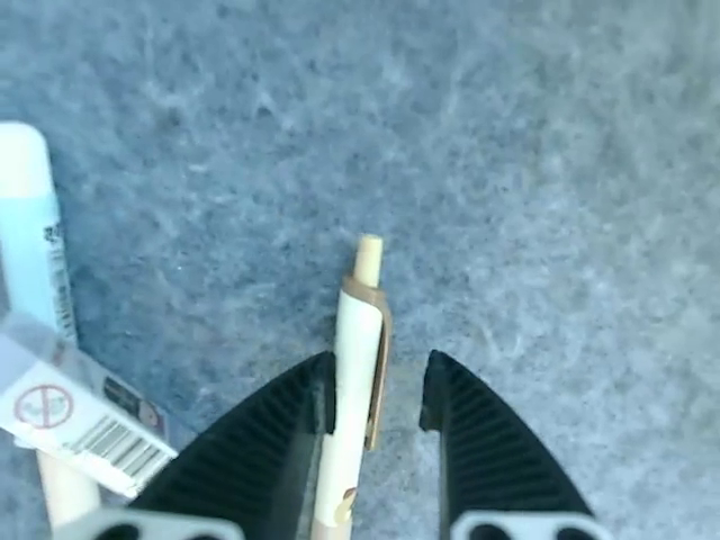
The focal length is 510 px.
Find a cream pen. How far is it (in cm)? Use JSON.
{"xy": [358, 339], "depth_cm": 11.4}
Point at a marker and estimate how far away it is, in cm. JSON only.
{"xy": [33, 241], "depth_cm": 10.9}
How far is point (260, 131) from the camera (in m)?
0.112
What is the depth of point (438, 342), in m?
0.128
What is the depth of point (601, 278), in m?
0.124
